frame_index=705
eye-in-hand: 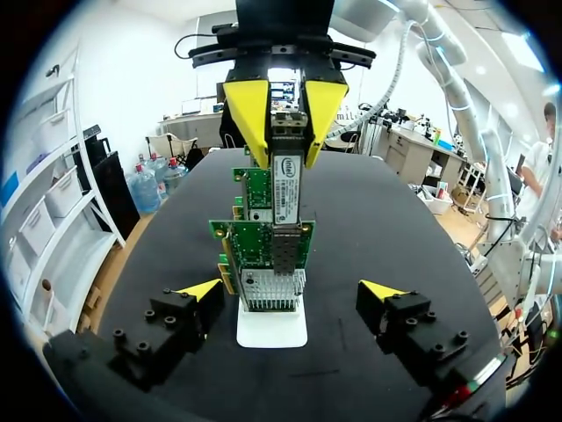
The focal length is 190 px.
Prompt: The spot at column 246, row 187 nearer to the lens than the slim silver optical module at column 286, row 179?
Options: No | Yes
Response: No

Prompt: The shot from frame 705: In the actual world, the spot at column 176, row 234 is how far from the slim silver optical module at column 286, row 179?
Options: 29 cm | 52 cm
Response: 29 cm

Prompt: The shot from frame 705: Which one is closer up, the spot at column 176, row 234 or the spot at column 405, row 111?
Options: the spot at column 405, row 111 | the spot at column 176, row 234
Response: the spot at column 176, row 234

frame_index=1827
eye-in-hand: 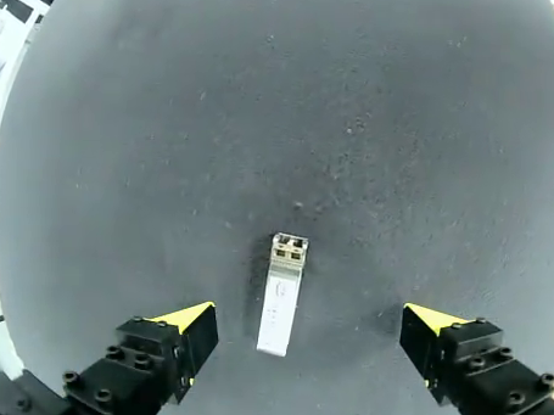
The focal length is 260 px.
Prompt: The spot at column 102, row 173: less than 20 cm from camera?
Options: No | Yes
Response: Yes

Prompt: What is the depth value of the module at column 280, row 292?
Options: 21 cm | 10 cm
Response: 10 cm

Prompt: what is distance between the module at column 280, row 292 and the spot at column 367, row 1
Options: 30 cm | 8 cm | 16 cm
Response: 16 cm

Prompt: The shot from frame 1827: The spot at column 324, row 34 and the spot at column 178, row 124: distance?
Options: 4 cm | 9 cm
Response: 9 cm

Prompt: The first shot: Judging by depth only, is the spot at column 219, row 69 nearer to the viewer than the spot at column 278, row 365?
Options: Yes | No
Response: No

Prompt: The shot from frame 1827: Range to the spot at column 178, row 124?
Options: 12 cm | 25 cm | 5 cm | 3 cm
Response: 12 cm

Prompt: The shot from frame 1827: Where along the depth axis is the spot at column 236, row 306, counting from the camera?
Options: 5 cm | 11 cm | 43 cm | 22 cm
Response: 11 cm

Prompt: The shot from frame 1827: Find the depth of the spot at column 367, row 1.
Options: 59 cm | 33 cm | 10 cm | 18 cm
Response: 10 cm

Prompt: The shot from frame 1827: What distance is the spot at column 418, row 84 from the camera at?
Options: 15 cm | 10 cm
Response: 10 cm

